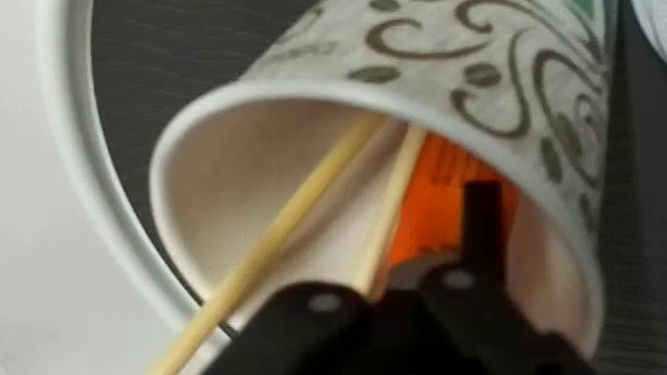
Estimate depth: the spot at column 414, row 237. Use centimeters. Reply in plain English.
The camera is separated from the spot at column 414, row 237 by 17.9 cm.
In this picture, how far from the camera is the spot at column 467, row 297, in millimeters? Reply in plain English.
Looking through the camera, the spot at column 467, row 297 is about 119 mm away.
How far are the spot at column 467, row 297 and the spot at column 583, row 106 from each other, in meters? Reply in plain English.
As the crow flies, the spot at column 467, row 297 to the spot at column 583, row 106 is 0.056 m.
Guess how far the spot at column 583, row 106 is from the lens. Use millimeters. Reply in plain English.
Measured from the camera, the spot at column 583, row 106 is 156 mm away.
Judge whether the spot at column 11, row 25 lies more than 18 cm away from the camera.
yes
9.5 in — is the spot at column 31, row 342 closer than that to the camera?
no
